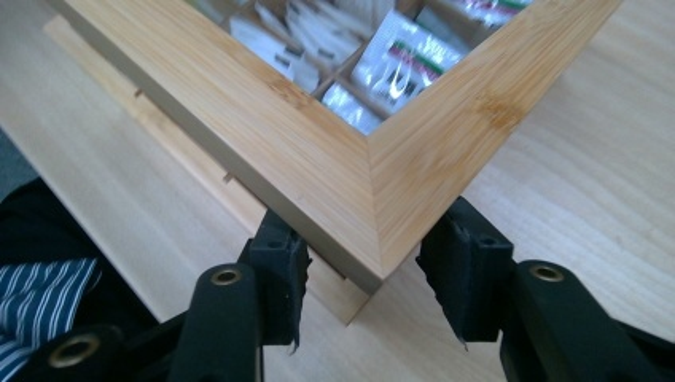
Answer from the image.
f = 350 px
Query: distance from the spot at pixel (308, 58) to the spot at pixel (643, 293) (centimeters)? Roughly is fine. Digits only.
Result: 23
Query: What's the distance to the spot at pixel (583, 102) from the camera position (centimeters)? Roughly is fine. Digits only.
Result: 24
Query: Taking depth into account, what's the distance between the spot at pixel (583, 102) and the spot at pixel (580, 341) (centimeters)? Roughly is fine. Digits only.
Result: 24
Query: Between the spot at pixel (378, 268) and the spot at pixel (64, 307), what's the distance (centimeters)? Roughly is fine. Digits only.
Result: 26
